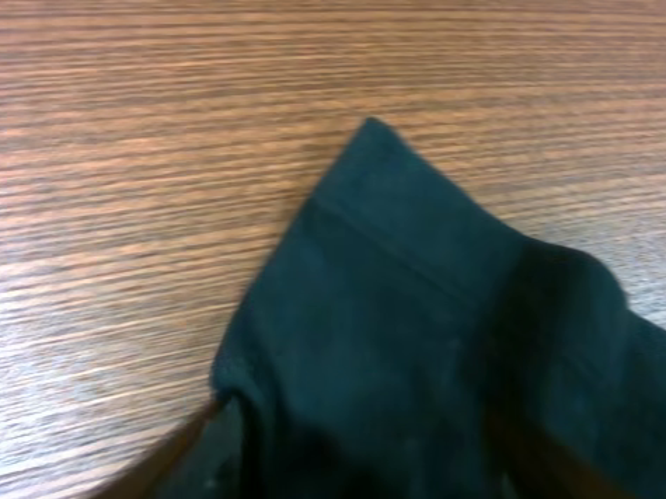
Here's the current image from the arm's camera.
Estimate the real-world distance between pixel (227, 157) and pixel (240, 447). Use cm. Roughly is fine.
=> The distance separating pixel (227, 157) and pixel (240, 447) is roughly 7 cm.
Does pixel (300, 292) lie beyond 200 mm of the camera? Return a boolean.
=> false
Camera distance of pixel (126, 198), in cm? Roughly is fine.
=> The camera sees pixel (126, 198) at a depth of 11 cm.
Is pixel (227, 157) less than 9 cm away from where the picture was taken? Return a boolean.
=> false
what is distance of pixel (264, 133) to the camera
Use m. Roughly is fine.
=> Pixel (264, 133) is at a depth of 0.12 m.
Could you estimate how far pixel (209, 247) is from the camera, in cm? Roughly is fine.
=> Pixel (209, 247) lies at roughly 11 cm from the camera.
